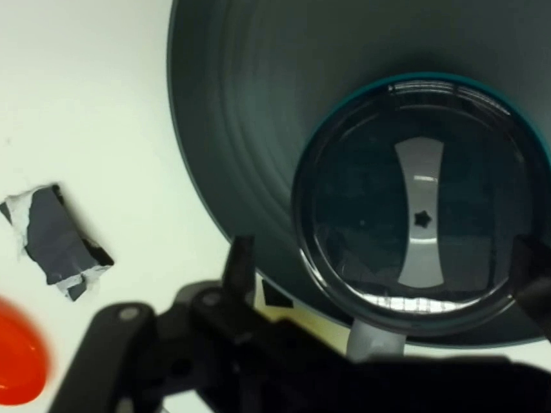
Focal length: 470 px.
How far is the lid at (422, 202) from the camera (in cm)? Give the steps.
True span: about 11.3 cm
Endpoints: (349, 312), (494, 95)
Span in pixels = sqrt((494 - 349)^2 + (312 - 95)^2) = 261 px
Depth = focal length * true span / span in pixels = 470 * 11.3 / 261 = 20.3 cm
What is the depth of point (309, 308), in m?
0.244
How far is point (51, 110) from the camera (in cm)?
27.8
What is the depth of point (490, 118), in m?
0.198
